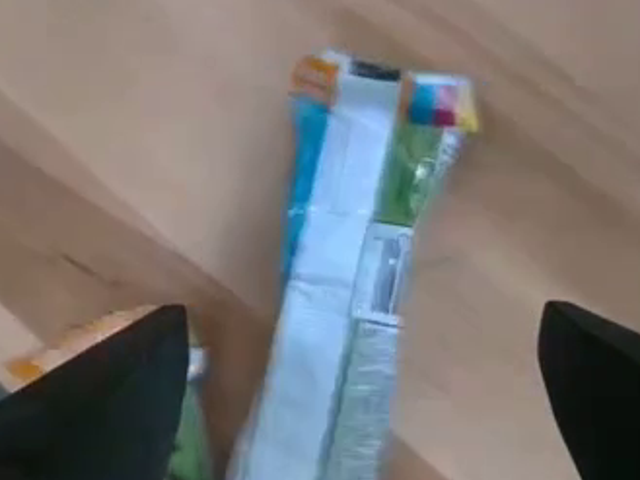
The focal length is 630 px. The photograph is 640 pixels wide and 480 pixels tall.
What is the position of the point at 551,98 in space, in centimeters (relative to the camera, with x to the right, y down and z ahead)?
(5.1, -3.1, 13.9)

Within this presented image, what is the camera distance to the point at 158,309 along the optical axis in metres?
0.102

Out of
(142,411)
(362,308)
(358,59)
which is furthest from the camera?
(358,59)

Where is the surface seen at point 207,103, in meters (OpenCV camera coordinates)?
(-0.027, -0.033, 0.151)

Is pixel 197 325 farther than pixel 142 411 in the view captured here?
Yes

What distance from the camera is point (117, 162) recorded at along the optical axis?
156 mm

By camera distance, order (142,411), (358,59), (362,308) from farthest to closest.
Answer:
(358,59) > (362,308) > (142,411)

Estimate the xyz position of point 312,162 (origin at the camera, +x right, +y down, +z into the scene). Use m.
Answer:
(-0.002, -0.016, 0.130)

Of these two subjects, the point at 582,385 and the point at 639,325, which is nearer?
the point at 582,385

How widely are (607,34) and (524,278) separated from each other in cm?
5.6

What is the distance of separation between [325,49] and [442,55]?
0.087 feet

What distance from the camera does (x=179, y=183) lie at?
0.154m

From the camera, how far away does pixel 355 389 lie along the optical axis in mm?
123

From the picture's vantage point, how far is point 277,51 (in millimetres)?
147

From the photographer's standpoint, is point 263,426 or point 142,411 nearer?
point 142,411

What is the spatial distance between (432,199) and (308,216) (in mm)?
33

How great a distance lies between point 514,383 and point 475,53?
0.247ft

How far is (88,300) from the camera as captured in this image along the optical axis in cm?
16.0

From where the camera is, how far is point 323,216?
12.7 cm

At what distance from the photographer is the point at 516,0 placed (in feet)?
0.453

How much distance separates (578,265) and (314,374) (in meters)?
0.064

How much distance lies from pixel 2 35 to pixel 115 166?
0.150 feet

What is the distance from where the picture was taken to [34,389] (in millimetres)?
73
